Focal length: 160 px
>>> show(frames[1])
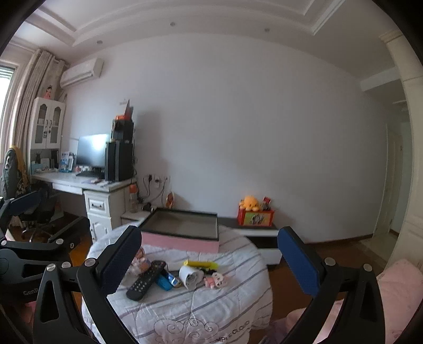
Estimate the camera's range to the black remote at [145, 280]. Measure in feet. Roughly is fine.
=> 1 ft.
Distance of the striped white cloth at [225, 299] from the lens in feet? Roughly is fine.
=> 1 ft.
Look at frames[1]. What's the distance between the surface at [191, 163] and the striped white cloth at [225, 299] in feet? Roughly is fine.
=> 5 ft.
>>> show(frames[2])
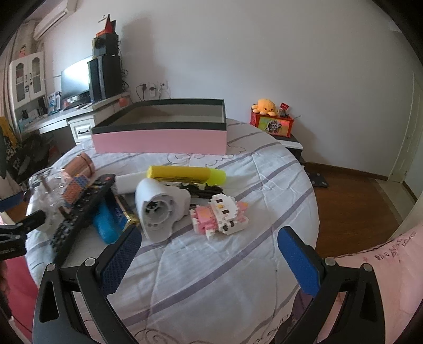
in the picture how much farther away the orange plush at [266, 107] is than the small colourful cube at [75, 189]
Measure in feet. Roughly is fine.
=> 3 ft.
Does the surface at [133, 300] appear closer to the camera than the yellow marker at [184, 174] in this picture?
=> Yep.
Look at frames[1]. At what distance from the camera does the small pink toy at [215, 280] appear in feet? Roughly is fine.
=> 1 ft.
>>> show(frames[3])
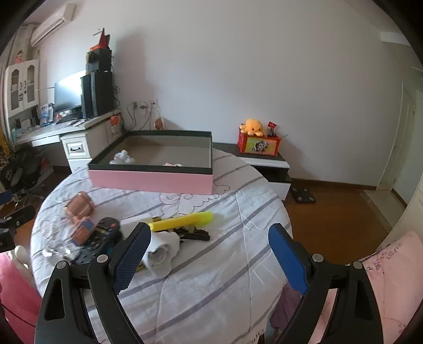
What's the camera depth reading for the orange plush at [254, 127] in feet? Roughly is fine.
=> 4 ft.
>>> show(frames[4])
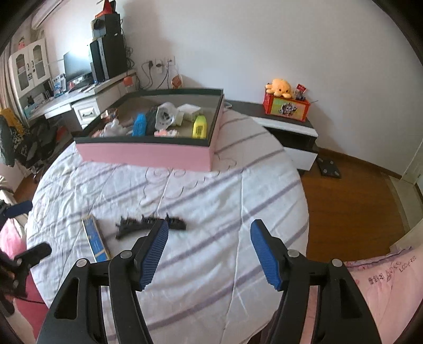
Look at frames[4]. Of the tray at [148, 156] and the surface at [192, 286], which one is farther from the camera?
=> The tray at [148, 156].
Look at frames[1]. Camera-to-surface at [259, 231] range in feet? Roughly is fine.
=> 4 ft.
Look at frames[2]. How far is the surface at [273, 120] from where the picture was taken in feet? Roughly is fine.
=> 4 ft.
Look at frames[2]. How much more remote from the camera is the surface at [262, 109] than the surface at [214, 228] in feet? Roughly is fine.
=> 3 ft.
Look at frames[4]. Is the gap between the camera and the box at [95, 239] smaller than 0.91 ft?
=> Yep.
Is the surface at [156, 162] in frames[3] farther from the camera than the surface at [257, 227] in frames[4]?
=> Yep.
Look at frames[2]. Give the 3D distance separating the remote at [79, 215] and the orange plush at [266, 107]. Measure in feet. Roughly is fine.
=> 4 ft.
